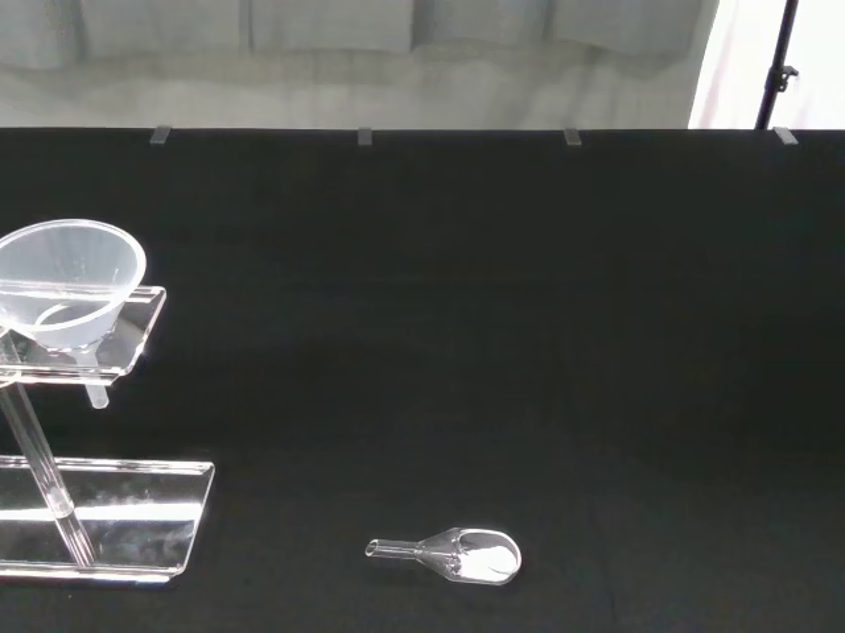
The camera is 496 mm above the tabletop.
